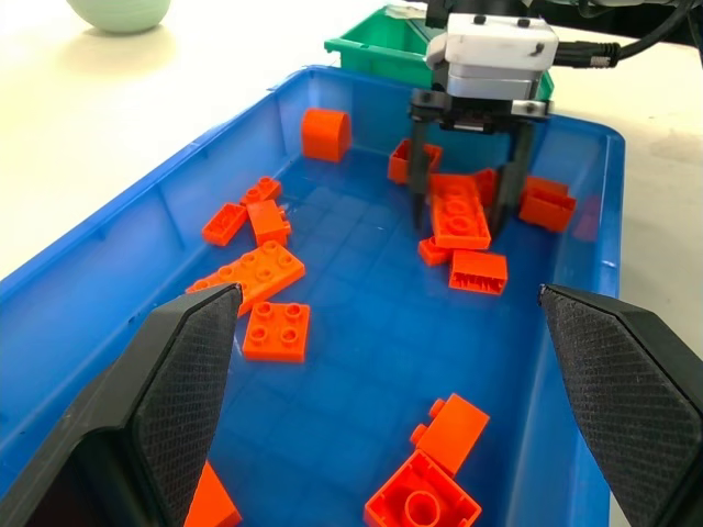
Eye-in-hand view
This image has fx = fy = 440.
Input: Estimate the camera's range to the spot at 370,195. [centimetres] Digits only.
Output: 30.4
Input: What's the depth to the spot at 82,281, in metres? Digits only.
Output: 0.196
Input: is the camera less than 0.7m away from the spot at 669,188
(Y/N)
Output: Y
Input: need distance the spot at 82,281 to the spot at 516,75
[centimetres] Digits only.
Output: 22.1
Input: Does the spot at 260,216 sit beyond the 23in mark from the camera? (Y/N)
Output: N
